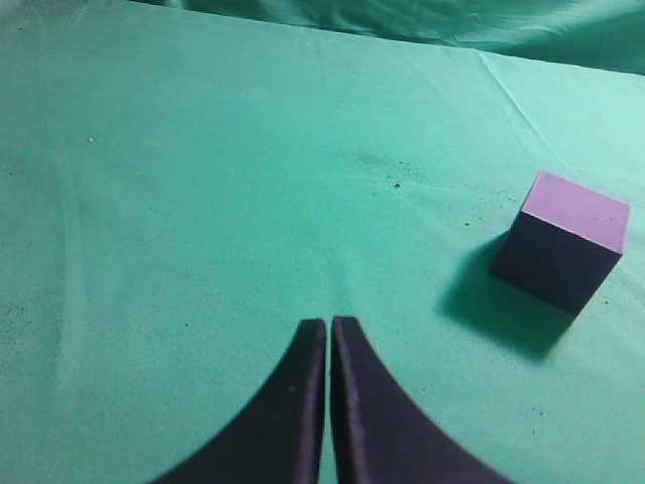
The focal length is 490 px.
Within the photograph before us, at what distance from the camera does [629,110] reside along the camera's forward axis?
58.7cm

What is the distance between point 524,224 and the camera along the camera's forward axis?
0.317m

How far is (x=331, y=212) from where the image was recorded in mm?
379

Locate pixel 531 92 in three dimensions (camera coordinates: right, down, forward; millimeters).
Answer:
(248, -158, 592)

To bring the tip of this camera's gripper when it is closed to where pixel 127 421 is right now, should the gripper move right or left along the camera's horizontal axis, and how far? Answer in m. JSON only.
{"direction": "left", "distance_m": 0.095}

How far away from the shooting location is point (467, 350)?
0.974ft

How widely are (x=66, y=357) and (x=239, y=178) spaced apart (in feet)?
0.603

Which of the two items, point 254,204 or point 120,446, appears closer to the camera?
point 120,446

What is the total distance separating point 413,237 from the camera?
370 millimetres

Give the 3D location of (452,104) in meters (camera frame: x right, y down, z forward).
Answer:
(0.141, -0.132, 0.541)

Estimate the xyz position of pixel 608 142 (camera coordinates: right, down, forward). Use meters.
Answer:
(0.299, -0.087, 0.524)

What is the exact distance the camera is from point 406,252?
0.356m

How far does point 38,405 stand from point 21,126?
0.262 m

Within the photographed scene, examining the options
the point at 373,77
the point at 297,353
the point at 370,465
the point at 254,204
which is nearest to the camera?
the point at 370,465

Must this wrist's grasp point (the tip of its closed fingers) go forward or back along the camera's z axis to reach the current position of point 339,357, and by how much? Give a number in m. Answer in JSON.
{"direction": "back", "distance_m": 0.024}

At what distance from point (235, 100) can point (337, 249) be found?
219mm

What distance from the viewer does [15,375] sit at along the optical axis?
248 mm

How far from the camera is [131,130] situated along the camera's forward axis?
42.3 centimetres

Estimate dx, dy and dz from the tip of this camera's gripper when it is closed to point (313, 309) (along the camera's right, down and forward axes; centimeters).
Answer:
(-0.8, 2.0, 18.4)

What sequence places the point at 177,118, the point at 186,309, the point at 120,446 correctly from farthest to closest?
the point at 177,118, the point at 186,309, the point at 120,446

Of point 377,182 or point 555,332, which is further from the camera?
point 377,182

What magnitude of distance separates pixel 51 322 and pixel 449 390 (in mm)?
221

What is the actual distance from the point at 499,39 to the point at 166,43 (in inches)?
17.47

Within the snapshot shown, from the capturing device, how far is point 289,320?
295 mm

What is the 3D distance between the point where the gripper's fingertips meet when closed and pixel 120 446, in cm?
15.9

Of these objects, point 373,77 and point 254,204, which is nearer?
point 254,204

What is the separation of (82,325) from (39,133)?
205mm
